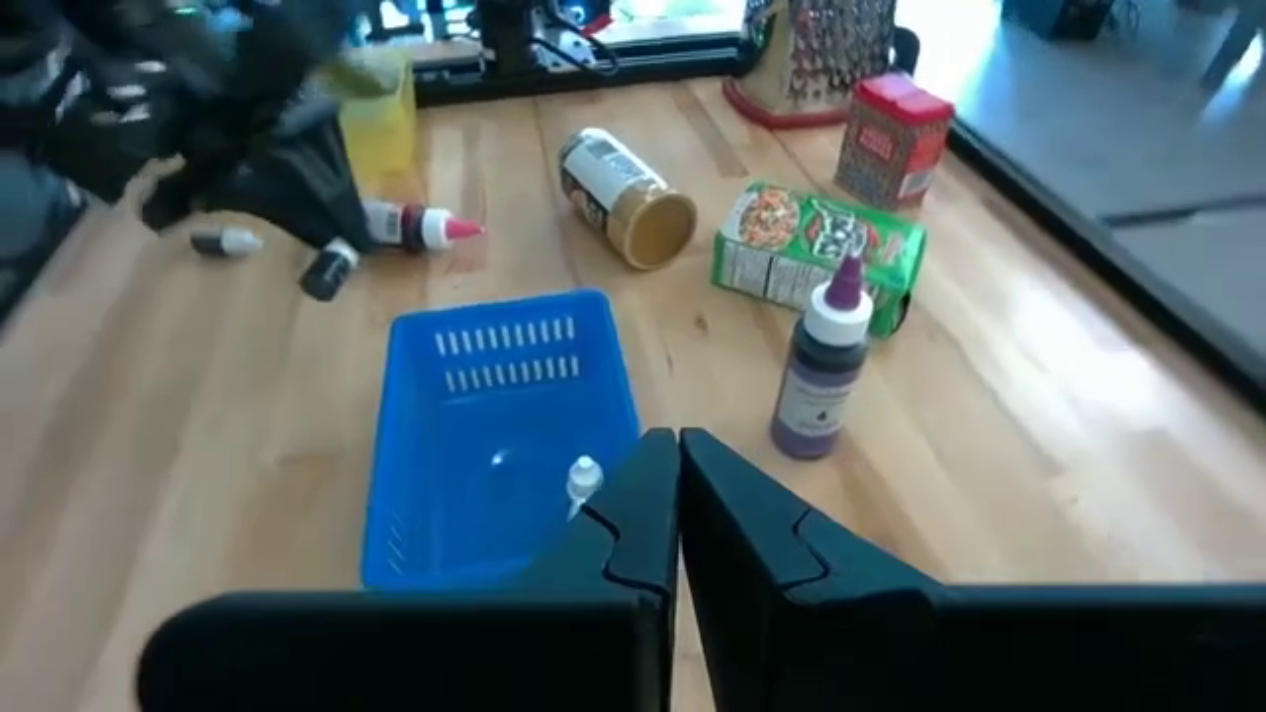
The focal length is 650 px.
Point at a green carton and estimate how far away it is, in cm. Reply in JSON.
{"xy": [788, 230], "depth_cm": 41.0}
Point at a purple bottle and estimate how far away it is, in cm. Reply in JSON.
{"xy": [827, 339], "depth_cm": 28.1}
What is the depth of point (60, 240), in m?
0.490
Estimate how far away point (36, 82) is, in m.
0.246
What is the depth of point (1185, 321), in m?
0.382
